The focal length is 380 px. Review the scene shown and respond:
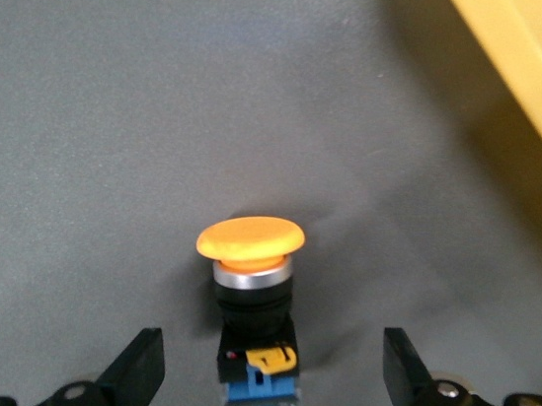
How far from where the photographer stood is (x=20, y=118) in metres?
0.148

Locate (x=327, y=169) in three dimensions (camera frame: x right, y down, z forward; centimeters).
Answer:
(2.3, -1.4, 15.6)

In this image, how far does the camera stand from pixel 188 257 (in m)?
0.161

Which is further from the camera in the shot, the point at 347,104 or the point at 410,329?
the point at 410,329

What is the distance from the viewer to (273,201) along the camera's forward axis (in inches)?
6.23

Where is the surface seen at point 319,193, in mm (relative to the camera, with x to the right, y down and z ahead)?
(20, -4, 158)

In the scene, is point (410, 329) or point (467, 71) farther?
point (410, 329)

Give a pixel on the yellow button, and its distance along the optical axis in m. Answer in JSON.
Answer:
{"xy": [254, 265], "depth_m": 0.135}

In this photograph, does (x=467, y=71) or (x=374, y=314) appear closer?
(x=467, y=71)

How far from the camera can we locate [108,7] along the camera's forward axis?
0.141 meters

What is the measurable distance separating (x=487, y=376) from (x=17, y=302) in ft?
0.708

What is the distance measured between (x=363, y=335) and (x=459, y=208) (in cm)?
7.1

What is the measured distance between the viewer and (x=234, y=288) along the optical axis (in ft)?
0.442

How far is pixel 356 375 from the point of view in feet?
0.577

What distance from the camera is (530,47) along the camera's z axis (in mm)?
117

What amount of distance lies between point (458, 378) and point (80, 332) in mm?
175

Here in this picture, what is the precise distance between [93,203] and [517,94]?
0.159 m

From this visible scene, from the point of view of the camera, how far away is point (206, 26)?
0.144m
